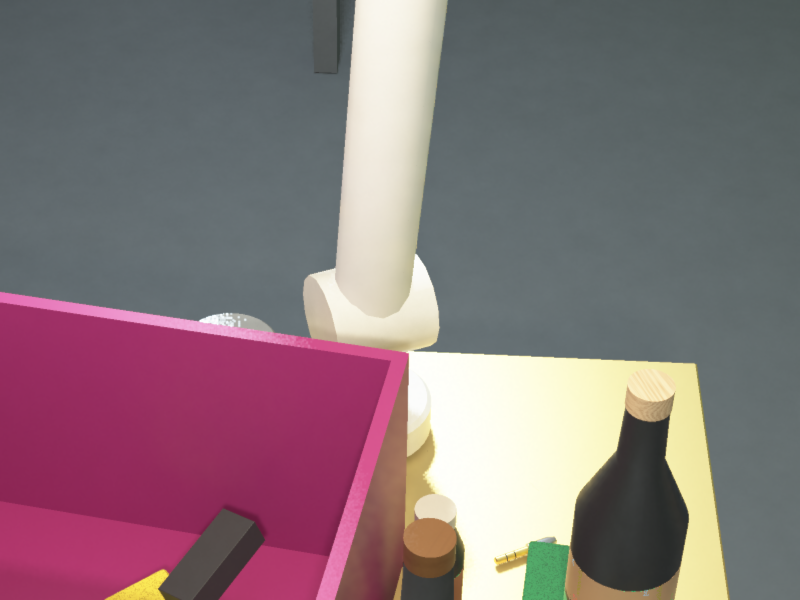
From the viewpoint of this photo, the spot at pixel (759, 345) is 256 cm away.
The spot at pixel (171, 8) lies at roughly 333 cm from the camera.
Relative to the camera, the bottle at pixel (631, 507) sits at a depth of 106 cm.
